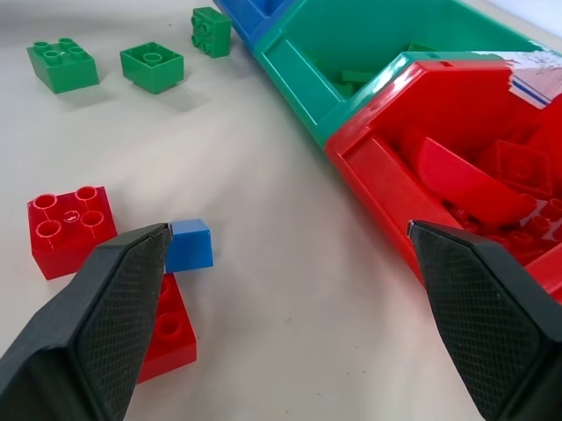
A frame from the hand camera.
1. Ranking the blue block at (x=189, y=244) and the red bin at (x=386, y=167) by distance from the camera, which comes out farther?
the red bin
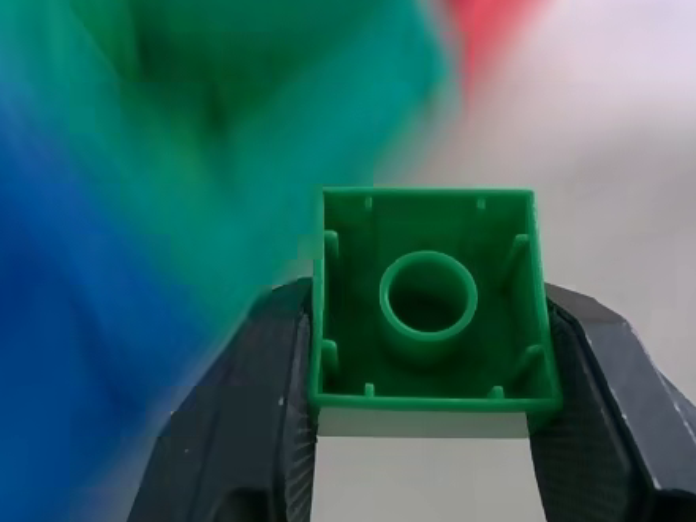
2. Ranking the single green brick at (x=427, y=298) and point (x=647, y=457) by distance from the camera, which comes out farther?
the single green brick at (x=427, y=298)
